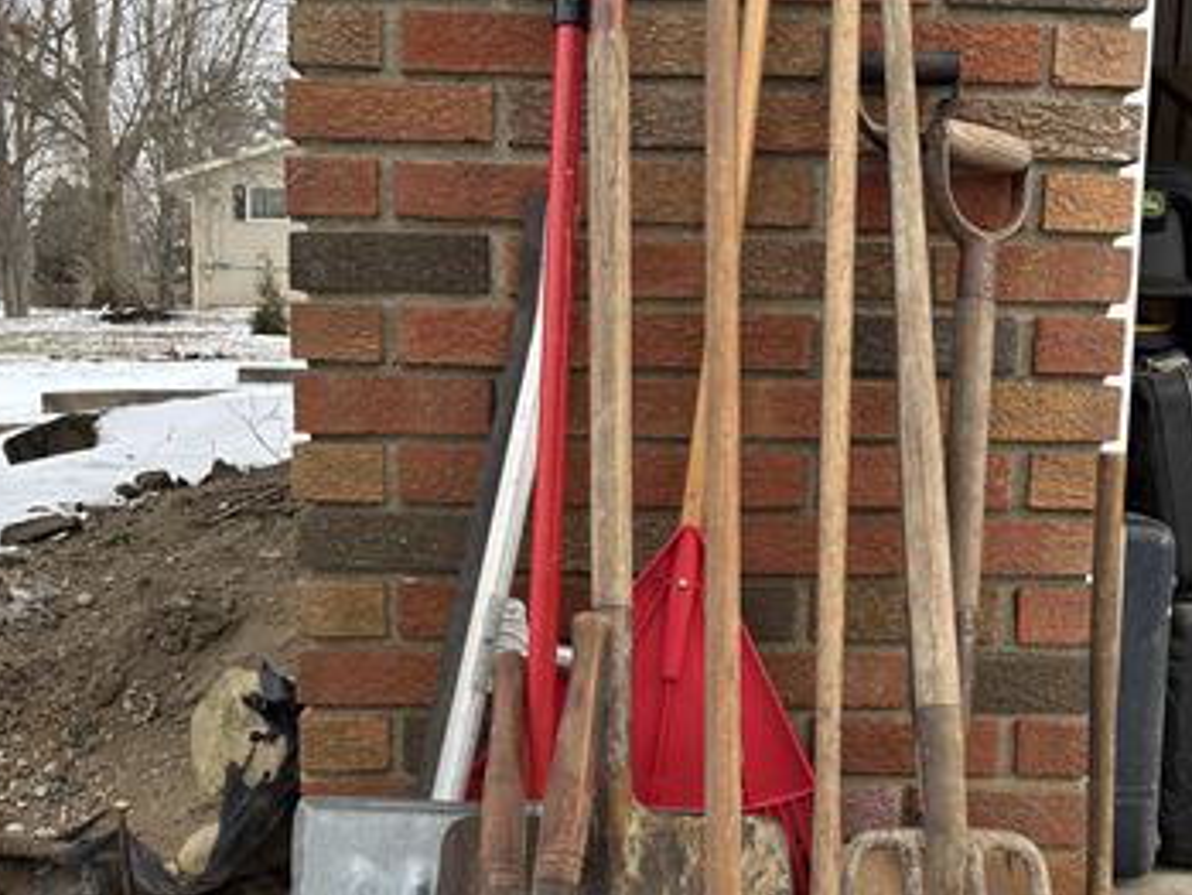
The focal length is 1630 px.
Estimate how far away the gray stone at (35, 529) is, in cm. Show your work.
Edges: (0, 542), (81, 518)
Real size ≈ 23.5 cm
Size in the image = √((81 − 0)² + (542 − 518)²) = 84 px
Depth = focal length × real size ÷ size in the image = 1630 × 23.5 ÷ 84 = 456.0 cm
